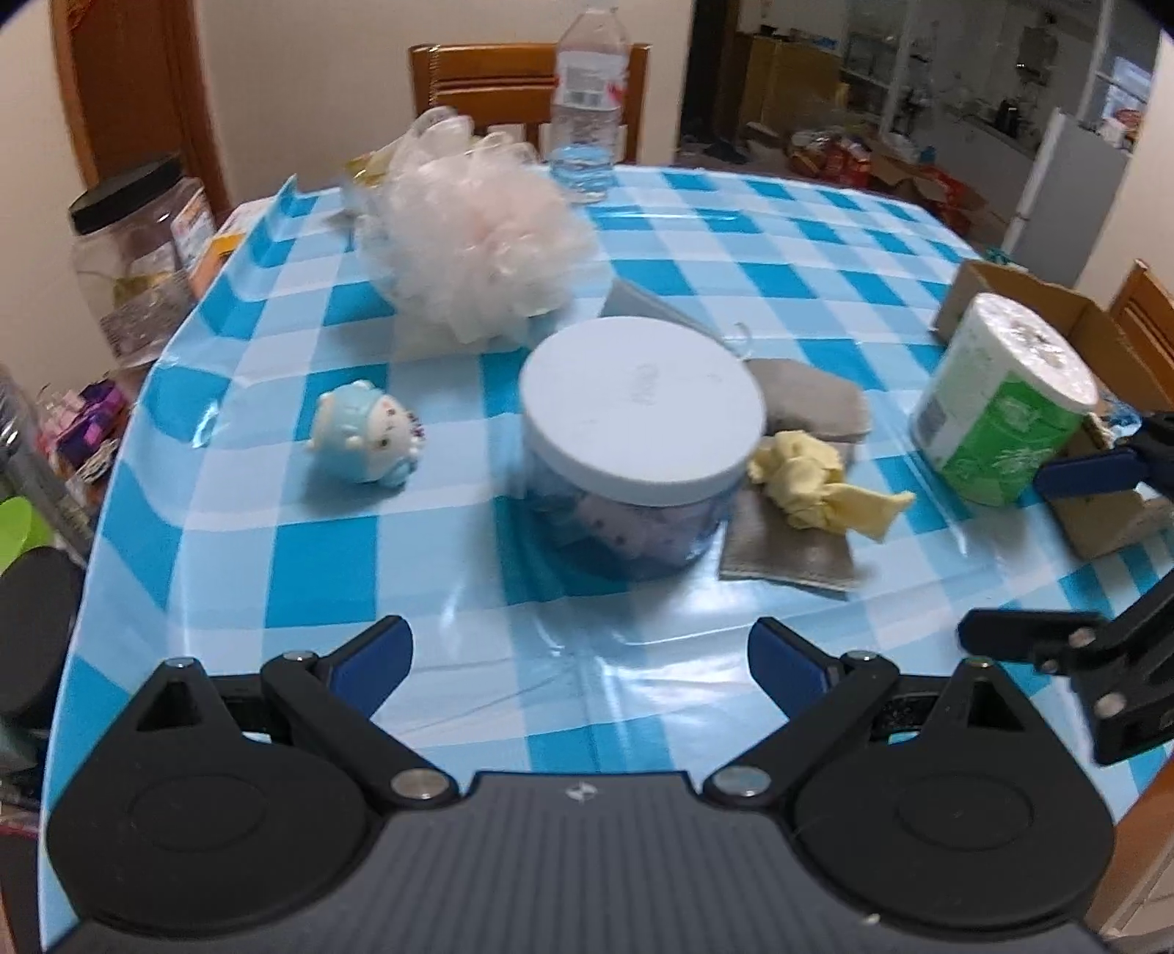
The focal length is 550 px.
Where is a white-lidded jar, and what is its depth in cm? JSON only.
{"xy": [646, 422], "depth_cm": 19.9}
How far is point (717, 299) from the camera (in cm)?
38.6
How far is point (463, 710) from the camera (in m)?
0.197
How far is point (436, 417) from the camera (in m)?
0.291
